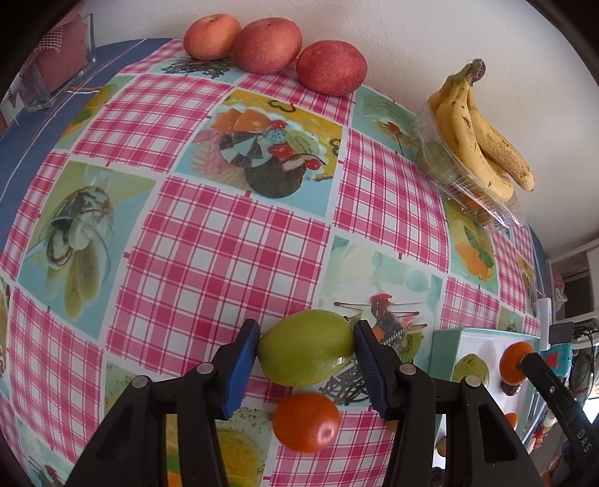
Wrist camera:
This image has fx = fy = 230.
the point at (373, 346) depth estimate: 9.2 cm
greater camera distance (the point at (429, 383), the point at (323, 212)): The point at (323, 212)
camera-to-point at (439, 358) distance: 15.4 cm
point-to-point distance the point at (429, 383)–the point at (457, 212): 23.6 cm
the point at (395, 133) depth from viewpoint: 23.3 cm
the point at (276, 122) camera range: 17.2 cm
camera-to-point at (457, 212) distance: 22.5 cm
